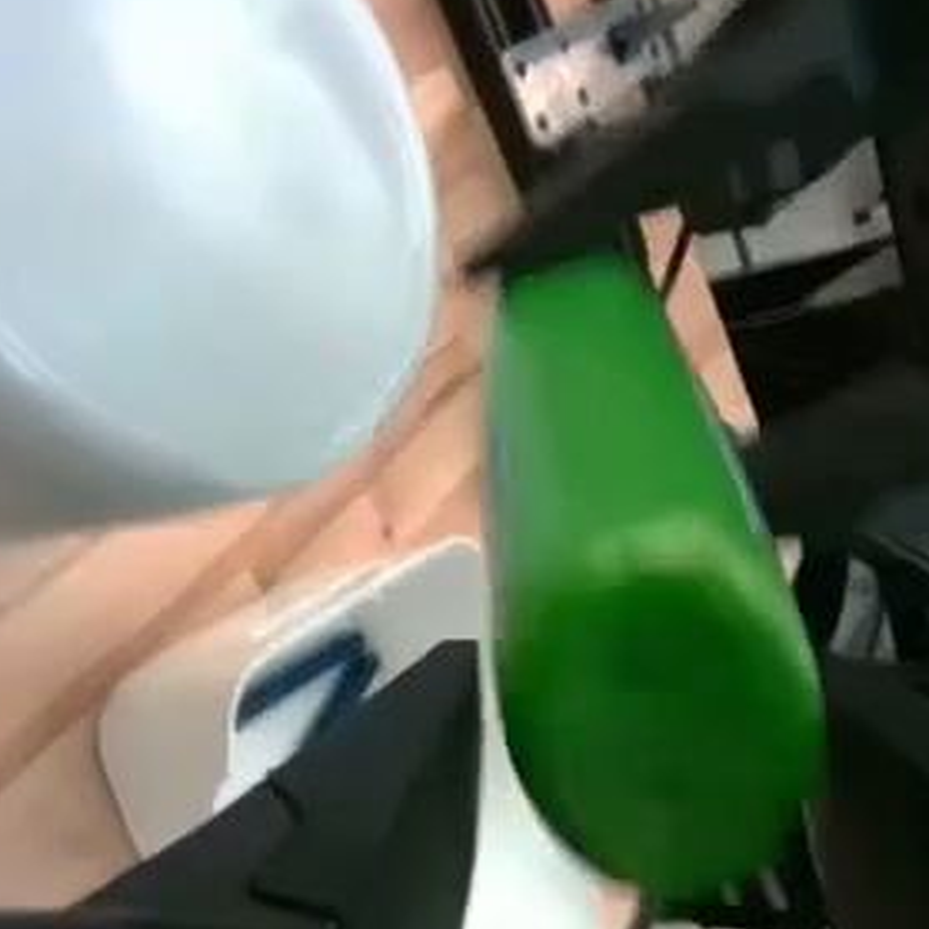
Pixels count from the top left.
| the green Pert bottle aperture needed | 2.3 centimeters. |
